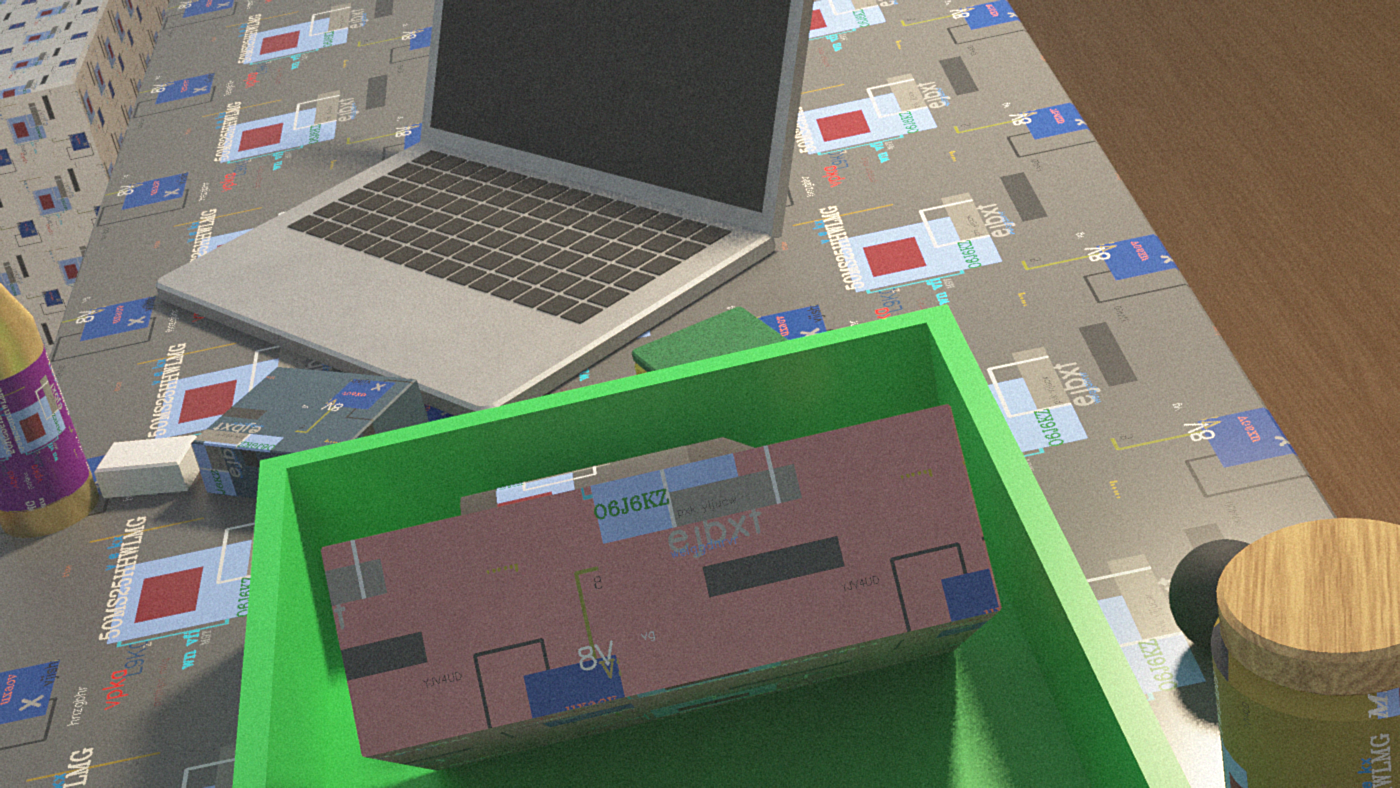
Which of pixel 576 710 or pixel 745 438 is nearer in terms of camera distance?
pixel 576 710

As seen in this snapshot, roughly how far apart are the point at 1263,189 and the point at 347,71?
1.32m

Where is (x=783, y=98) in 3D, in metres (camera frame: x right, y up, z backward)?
(0.044, 0.155, -1.213)

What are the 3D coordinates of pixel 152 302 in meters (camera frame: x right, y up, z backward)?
(-0.315, 0.053, -1.327)

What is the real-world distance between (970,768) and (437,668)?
21.4 centimetres

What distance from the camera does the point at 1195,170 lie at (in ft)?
8.75

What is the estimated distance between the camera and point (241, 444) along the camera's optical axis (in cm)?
109.2

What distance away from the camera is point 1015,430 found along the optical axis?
1.03 meters

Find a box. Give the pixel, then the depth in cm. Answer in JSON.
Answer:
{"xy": [300, 421], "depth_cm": 110.1}

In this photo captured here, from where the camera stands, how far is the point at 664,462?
36.61 inches

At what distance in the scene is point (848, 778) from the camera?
0.84m

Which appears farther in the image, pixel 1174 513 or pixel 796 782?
pixel 1174 513

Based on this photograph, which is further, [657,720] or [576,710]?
[657,720]

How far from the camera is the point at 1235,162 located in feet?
8.74

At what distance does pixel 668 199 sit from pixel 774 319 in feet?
0.47

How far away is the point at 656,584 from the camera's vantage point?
2.394 feet

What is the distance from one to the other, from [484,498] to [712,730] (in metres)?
0.14

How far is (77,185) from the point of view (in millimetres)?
2664
